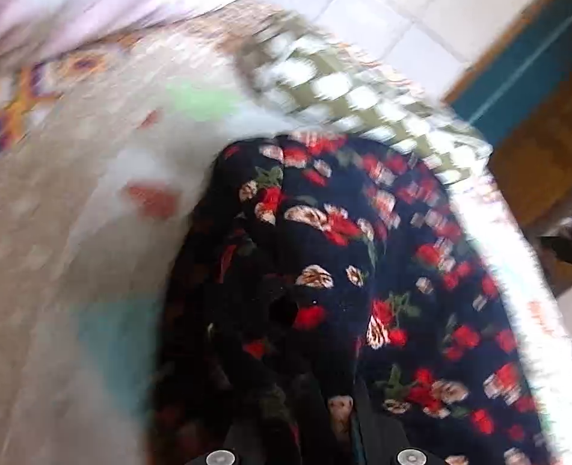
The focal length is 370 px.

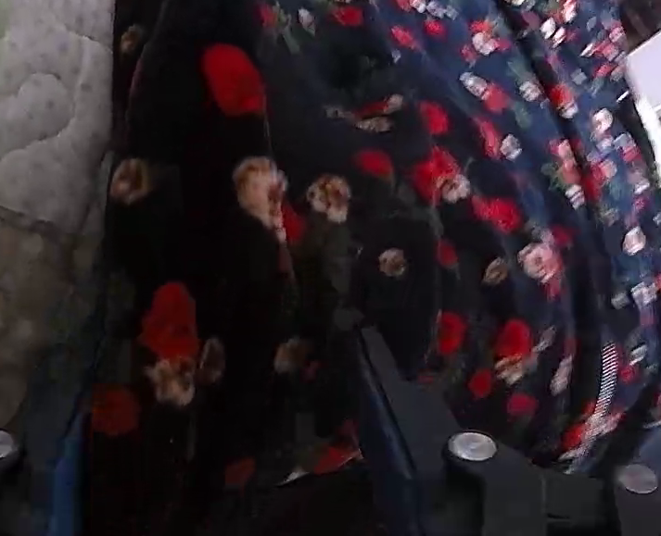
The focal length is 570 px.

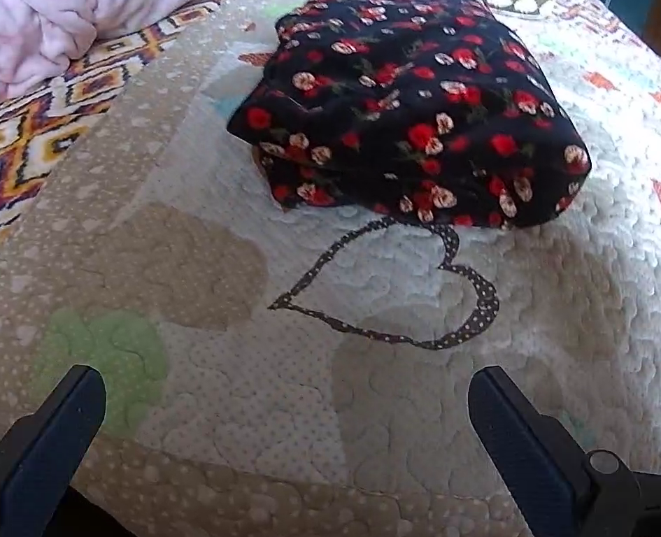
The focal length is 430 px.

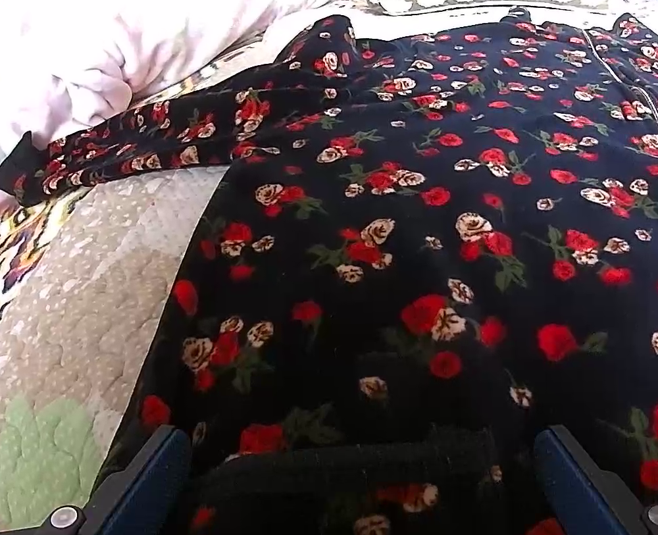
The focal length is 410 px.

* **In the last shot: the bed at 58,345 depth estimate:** 0.17m
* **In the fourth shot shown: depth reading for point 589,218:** 0.15m
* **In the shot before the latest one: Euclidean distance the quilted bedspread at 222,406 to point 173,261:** 0.10m
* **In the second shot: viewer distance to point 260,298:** 0.11m
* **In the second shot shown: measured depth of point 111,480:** 0.09m
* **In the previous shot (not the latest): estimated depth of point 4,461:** 0.06m
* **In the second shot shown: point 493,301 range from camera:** 0.19m
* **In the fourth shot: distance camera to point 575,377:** 0.10m
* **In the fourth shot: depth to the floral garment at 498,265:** 0.14m
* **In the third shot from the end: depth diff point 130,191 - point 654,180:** -0.31m
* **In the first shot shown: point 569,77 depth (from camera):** 2.30m
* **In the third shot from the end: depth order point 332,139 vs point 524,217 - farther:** Point 524,217
